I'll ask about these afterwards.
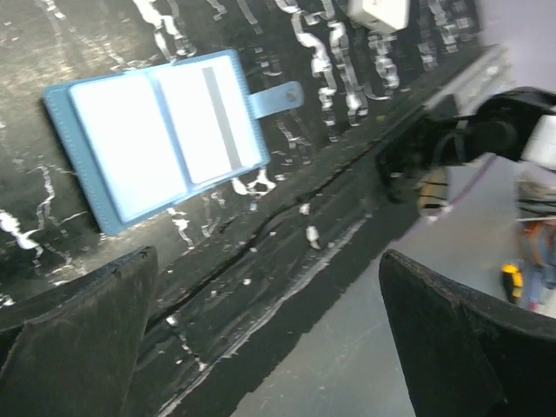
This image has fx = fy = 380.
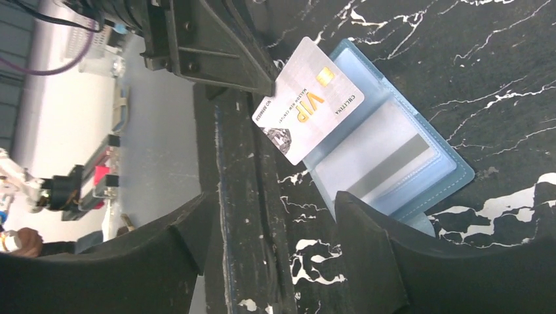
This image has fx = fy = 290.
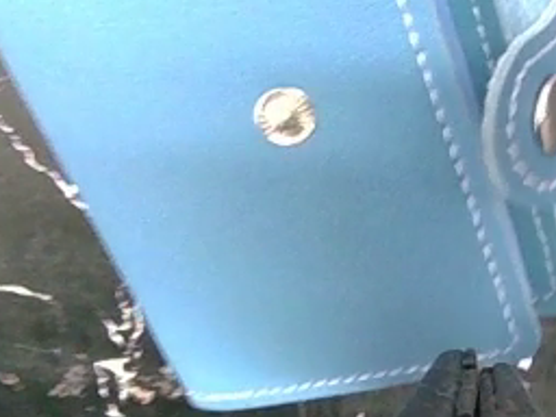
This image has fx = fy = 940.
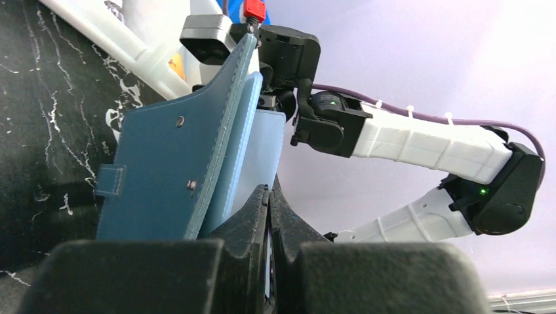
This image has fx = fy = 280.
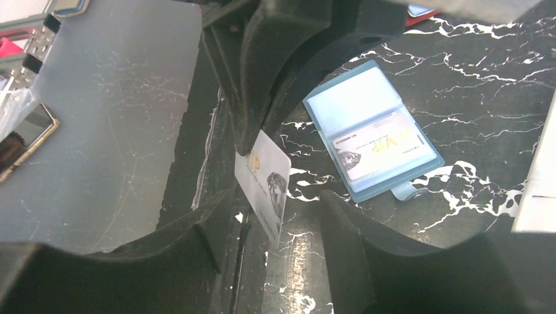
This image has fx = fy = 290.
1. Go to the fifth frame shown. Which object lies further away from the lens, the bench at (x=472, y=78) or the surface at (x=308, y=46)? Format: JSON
{"value": "bench at (x=472, y=78)"}
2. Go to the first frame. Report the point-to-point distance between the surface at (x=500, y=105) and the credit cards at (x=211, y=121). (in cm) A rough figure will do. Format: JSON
{"value_cm": 31}
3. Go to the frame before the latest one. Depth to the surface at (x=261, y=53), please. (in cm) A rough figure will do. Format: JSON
{"value_cm": 30}
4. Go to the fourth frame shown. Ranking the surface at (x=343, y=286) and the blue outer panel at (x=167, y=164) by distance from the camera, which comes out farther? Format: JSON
{"value": "blue outer panel at (x=167, y=164)"}
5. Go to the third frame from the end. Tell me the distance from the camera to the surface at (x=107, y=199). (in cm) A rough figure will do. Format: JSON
{"value_cm": 16}
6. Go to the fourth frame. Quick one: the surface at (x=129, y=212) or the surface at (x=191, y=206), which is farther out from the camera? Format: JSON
{"value": "surface at (x=129, y=212)"}
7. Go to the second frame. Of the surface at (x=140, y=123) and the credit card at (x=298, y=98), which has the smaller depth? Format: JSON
{"value": "credit card at (x=298, y=98)"}
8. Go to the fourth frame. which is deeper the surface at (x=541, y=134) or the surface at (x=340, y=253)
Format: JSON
{"value": "surface at (x=541, y=134)"}
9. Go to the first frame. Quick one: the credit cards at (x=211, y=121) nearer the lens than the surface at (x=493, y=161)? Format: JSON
{"value": true}
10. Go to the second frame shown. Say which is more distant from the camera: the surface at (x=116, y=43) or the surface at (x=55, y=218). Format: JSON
{"value": "surface at (x=55, y=218)"}
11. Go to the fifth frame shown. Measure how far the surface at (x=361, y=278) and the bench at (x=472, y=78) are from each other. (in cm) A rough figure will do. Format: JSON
{"value_cm": 35}
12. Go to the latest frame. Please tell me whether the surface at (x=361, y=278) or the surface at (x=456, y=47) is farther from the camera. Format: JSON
{"value": "surface at (x=456, y=47)"}
